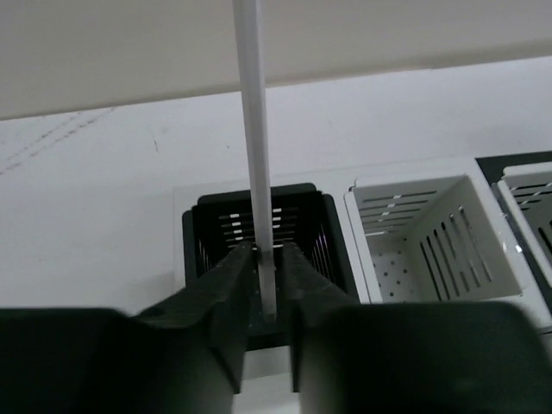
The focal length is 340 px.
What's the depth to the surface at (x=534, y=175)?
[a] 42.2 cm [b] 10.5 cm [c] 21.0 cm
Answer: c
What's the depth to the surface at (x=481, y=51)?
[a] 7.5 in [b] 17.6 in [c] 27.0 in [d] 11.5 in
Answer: b
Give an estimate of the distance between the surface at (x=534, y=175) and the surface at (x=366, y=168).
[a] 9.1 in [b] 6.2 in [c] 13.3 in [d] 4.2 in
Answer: d
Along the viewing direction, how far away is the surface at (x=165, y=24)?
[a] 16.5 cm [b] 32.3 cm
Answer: b
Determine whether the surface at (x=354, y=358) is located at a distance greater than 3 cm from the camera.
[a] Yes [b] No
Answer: a
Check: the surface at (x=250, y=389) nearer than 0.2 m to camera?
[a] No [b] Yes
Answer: a
